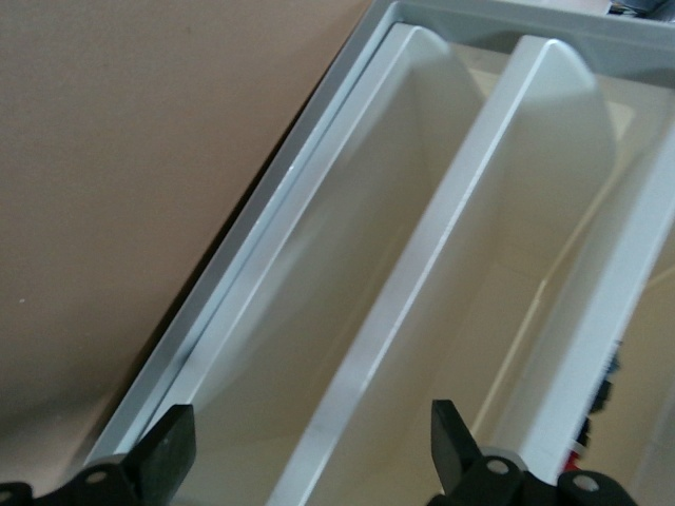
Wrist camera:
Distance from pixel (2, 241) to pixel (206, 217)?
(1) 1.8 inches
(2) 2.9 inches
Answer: (2)
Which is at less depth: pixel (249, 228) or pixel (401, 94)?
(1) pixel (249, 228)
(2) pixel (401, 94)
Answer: (1)
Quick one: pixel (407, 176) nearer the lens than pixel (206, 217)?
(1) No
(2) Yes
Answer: (1)
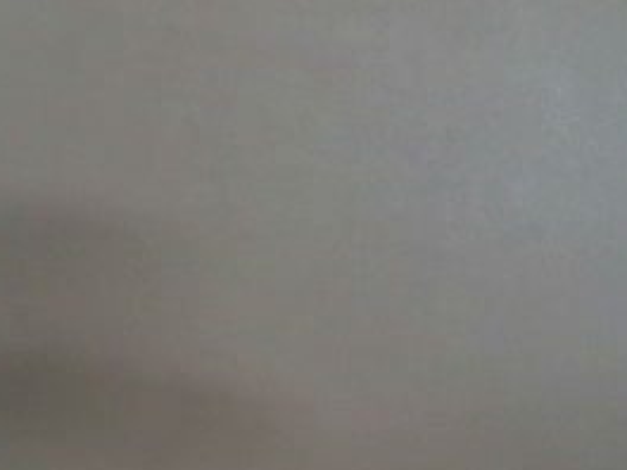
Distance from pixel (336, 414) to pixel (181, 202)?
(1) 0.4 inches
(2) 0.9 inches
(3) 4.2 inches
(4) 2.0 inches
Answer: (3)
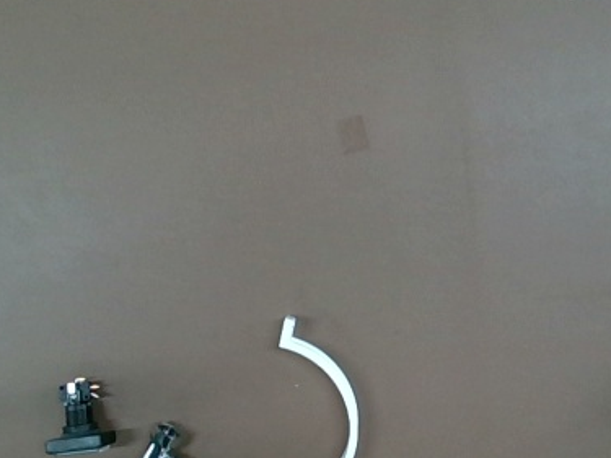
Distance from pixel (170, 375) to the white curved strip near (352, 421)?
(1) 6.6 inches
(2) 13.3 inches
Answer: (1)
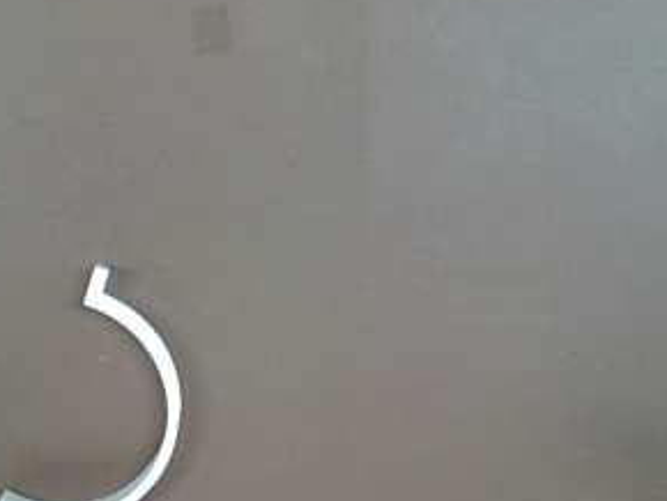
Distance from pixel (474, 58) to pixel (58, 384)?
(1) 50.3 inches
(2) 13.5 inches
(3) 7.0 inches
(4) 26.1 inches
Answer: (2)
